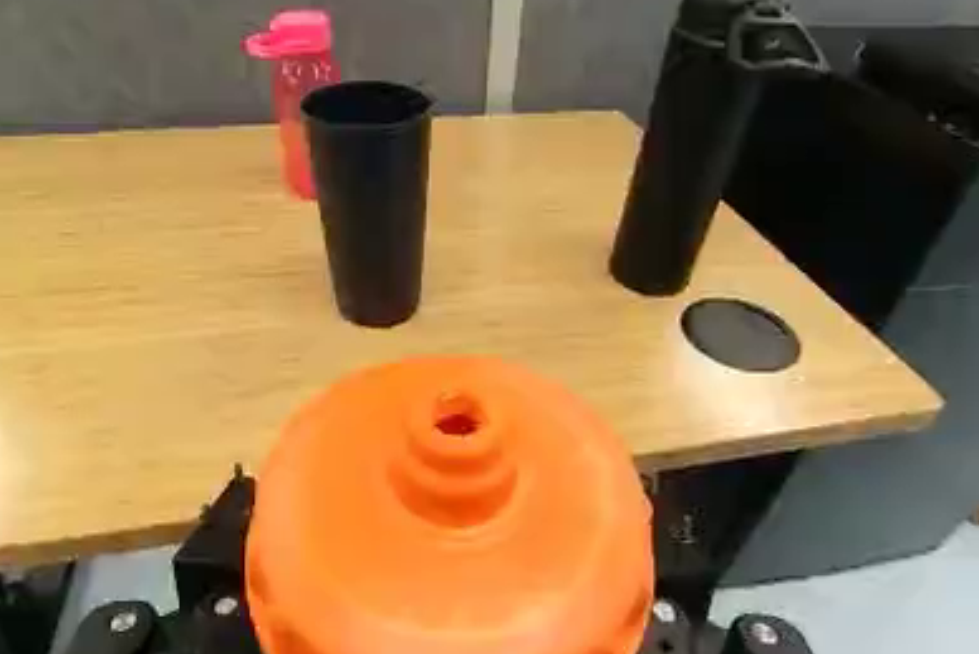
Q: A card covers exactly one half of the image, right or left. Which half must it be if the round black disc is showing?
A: Left
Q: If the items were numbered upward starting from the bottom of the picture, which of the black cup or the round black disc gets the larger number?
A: The black cup
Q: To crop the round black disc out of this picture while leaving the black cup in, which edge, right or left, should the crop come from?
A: Right
